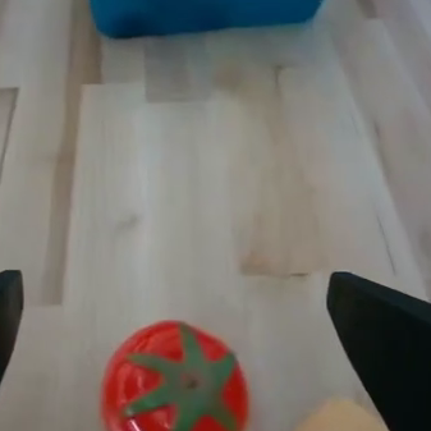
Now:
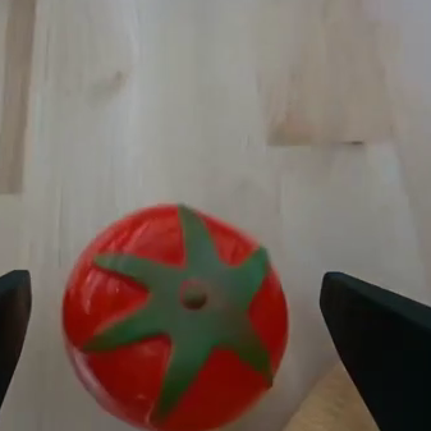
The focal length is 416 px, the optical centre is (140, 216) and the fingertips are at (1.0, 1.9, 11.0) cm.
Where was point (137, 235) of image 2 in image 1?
[152, 342]
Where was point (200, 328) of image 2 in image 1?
[193, 402]
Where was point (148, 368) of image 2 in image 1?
out of view
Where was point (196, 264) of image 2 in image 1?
[190, 361]
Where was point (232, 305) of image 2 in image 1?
[212, 387]
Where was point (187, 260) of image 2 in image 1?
[185, 358]
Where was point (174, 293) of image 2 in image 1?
[177, 379]
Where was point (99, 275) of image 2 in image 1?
[128, 367]
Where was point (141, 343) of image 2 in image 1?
[156, 411]
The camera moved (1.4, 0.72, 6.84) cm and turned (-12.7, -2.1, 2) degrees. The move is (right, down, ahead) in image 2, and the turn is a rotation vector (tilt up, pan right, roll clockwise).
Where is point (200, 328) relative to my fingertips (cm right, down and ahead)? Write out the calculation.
Same point in image 1: (193, 402)
Lens distortion: small, but the point shifts too little to triangulate reliably
Depth ≈ 9.2 cm
Right of the camera = (x − centre x) × depth ÷ focal length = (200 − 140) × 9.2 ÷ 416 = 1.3 cm
Down from the camera = (y − centre y) × depth ÷ focal length = (328 − 216) × 9.2 ÷ 416 = 2.5 cm
From the fingertips = (right, down, depth) − fingertips = (1.3, 2.5, 9.2) − (1.0, 1.9, 11.0) = (0.3, 0.6, -1.8) cm
Would closing now pinch that exact spot? yes
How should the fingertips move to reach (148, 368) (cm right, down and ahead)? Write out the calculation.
Same point in image 1: out of view, so can't triangulate
Depth ≈ 9.0 cm
Right of the camera = (x − centre x) × depth ÷ focal length = (148 − 140) × 9.0 ÷ 416 = 0.2 cm
Down from the camera = (y − centre y) × depth ÷ focal length = (368 − 216) × 9.0 ÷ 416 = 3.3 cm
From the fingertips = (right, down, depth) − fingertips = (0.2, 3.3, 9.0) − (1.0, 1.9, 11.0) = (-0.8, 1.4, -2.0) cm
Would closing now pinch that exact spot? yes
